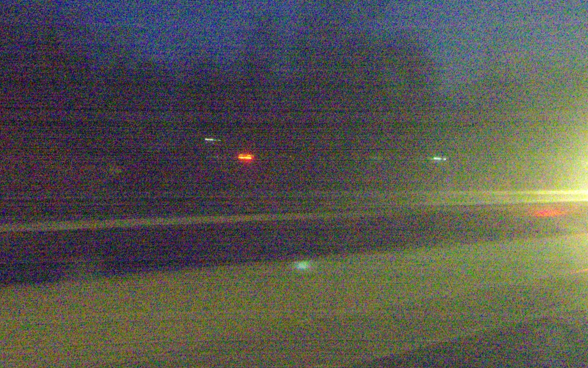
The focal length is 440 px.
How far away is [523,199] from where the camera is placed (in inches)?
303

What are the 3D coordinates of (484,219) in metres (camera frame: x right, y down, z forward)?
(3.15, 0.56, 7.16)

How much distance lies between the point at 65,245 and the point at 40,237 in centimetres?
22

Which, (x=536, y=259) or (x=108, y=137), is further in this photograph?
(x=108, y=137)

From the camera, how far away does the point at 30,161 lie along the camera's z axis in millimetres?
29499

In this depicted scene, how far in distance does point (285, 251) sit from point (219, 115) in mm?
36272

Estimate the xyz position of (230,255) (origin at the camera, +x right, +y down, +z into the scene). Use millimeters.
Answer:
(-715, 766, 4983)

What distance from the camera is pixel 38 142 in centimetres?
2949

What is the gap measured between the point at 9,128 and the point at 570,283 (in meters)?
29.9

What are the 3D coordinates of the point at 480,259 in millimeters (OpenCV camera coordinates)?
(1884, 726, 4361)

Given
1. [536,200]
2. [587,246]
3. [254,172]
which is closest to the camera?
[587,246]

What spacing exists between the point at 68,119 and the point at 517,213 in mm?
28904

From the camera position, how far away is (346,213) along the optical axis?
577 centimetres

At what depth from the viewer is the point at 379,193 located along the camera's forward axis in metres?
31.9

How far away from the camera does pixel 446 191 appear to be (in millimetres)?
35635

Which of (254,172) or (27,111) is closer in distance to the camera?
(27,111)

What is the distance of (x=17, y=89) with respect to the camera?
1122 inches

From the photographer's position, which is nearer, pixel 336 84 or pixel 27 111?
pixel 27 111

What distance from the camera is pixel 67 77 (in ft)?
91.0

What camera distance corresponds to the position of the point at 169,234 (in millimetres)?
4661

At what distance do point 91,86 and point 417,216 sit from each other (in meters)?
30.5

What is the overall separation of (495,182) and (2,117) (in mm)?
38483

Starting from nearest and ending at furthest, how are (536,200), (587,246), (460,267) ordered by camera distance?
1. (460,267)
2. (587,246)
3. (536,200)
